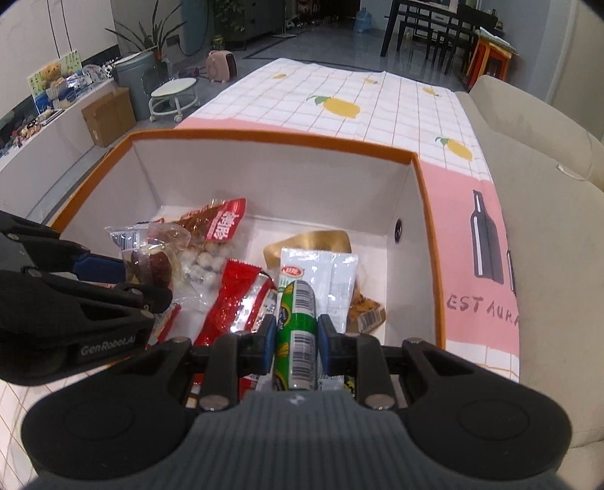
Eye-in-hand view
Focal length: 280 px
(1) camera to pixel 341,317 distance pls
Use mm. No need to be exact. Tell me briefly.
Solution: It's about 200 mm away.
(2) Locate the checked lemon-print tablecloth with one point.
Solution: 340,101
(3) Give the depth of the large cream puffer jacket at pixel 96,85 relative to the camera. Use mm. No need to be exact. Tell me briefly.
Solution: I can't answer that: there isn't a large cream puffer jacket in the photo.
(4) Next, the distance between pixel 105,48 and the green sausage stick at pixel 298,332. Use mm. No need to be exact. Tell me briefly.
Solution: Just about 2168 mm.
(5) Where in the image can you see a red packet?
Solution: 230,305
